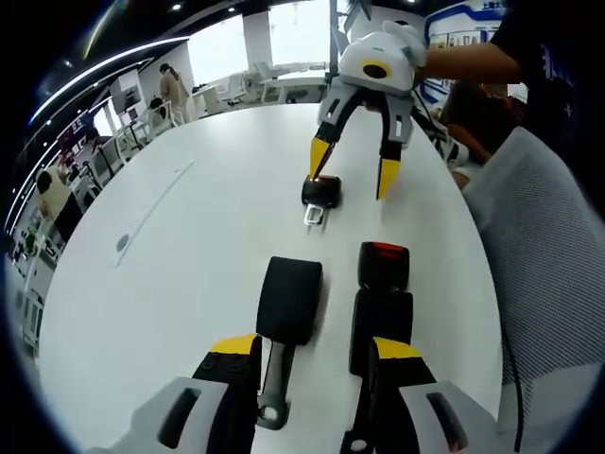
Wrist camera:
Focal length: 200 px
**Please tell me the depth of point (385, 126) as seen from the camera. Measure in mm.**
190 millimeters

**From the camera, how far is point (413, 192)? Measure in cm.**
29.2 centimeters

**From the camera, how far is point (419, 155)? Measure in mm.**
368 millimeters

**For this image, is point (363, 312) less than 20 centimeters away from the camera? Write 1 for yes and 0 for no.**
1

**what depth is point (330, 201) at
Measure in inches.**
10.1 inches

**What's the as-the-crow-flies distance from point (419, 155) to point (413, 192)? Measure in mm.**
150 millimeters

